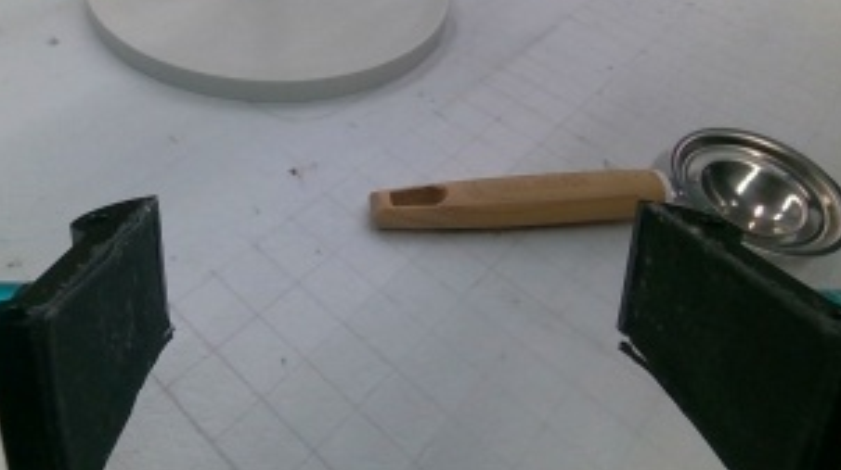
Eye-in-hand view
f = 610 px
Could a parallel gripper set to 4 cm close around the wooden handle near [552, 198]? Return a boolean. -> True
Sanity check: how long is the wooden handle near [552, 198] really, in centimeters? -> I'd guess 12.0 cm.
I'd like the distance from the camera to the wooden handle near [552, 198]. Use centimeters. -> Around 23.9 cm.
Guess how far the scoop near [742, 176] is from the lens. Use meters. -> It's 0.266 m away.
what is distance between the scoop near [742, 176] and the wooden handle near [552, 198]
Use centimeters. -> ~9.8 cm
